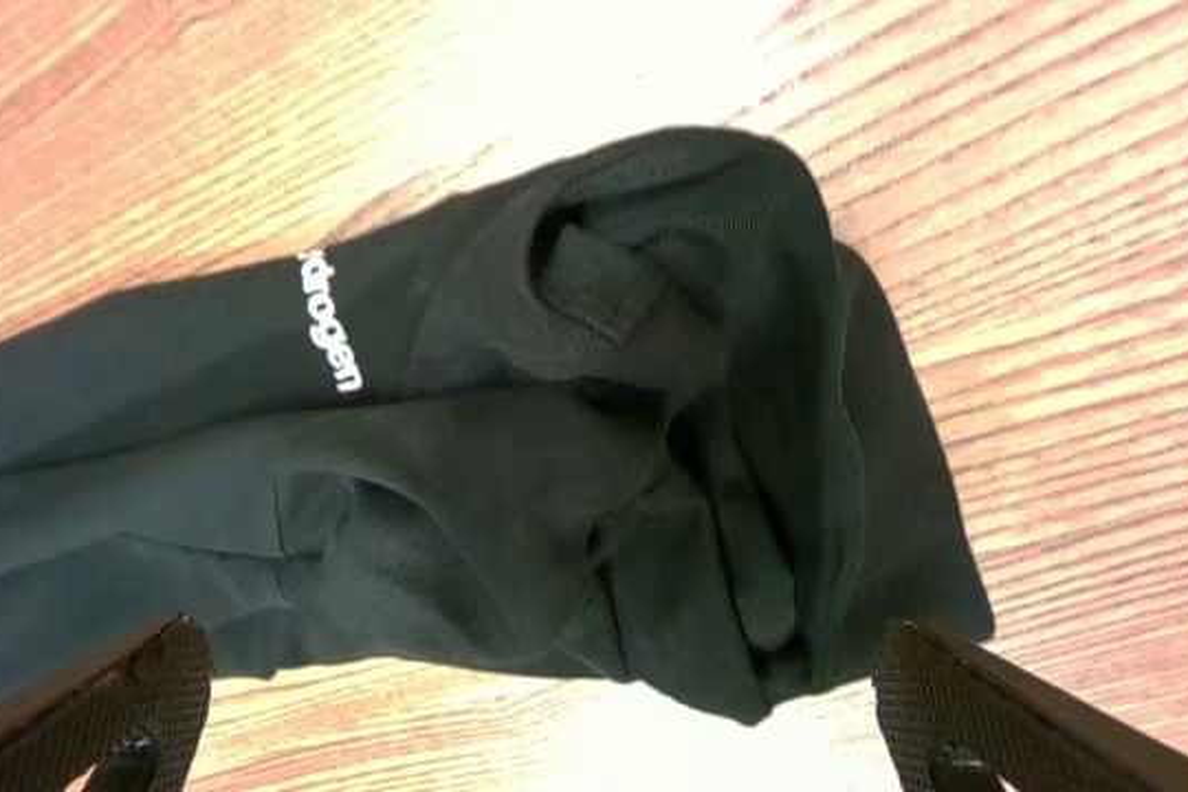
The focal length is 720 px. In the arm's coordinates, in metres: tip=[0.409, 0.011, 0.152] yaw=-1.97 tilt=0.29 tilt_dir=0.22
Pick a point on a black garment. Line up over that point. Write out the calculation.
Black garment: at (619, 487)
Where the gripper would land: (617, 418)
Error right in the picture ≈ 0.002 m
Error up in the picture ≈ -0.022 m
Picture right, in the arm's axes = (cos(yaw), sin(yaw)) = (cos(-1.97), sin(-1.97)) = (-0.389, -0.921)
Picture up, in the arm's axes = (-sin(yaw), cos(yaw)) = (0.921, -0.389)
Move = error right × picture right + error up × picture up = 0.002 × (-0.389, -0.921) + (-0.022) × (0.921, -0.389) = (-0.021, 0.007) m
Goal = tip + move = (0.409, 0.011) + (-0.021, 0.007) = (0.388, 0.018) m
Distance to move = √((-0.021)² + 0.007²) = 0.022 m
Already lined up (within 0.02 m)? 0.022 ≥ 0.02, so no
